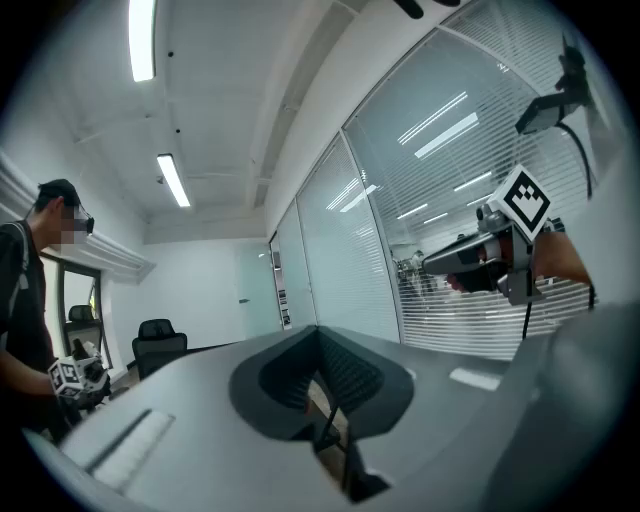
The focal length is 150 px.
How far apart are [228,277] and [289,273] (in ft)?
4.627

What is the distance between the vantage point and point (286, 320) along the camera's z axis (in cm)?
308.6

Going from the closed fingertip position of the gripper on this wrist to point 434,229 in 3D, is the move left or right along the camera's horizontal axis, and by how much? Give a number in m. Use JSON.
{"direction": "right", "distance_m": 0.521}

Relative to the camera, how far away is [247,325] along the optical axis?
2657mm

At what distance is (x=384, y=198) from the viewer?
2.591ft

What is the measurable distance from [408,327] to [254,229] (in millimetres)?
3314

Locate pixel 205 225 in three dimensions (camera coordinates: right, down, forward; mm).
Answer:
(-2348, -569, 2673)

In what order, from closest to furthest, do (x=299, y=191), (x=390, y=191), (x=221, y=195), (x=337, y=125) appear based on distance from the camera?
(x=390, y=191), (x=337, y=125), (x=299, y=191), (x=221, y=195)

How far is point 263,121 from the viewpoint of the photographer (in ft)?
4.775

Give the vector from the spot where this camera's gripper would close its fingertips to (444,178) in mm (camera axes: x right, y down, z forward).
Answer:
(543, -380, 394)

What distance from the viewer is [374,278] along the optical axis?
0.894 metres

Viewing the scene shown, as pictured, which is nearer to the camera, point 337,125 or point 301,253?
point 337,125

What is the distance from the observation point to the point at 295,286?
2082 mm

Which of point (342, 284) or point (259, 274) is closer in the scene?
point (342, 284)

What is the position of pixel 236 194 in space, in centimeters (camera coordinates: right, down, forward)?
(-170.7, -121.7, 279.2)

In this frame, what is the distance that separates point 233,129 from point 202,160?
71.8 centimetres

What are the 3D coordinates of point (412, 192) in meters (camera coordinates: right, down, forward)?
(0.465, -0.299, 0.645)

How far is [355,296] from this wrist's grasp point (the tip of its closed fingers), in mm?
1028

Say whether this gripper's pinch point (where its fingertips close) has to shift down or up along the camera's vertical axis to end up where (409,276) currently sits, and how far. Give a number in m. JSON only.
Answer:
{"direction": "down", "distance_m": 0.070}

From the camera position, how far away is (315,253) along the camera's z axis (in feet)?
4.940

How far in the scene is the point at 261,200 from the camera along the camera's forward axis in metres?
3.230

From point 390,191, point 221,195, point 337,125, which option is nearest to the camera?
point 390,191

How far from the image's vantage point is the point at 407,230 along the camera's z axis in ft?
2.296

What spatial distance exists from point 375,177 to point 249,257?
289.1 cm

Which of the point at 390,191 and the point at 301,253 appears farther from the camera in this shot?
the point at 301,253

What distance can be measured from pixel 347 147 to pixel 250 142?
1698 millimetres

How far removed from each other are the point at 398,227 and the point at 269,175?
258.7 cm
